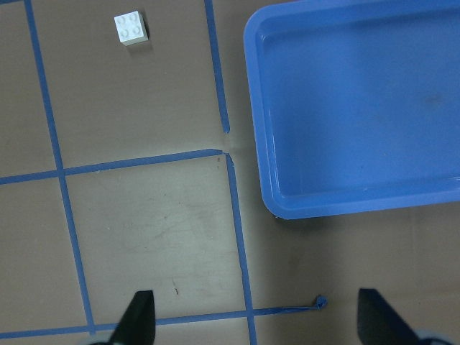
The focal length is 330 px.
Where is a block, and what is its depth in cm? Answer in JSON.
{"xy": [130, 23], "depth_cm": 43.4}
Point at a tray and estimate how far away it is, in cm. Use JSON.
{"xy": [355, 82], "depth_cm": 43.5}
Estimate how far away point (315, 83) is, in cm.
43.8
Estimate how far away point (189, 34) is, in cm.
44.3
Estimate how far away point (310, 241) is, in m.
0.469
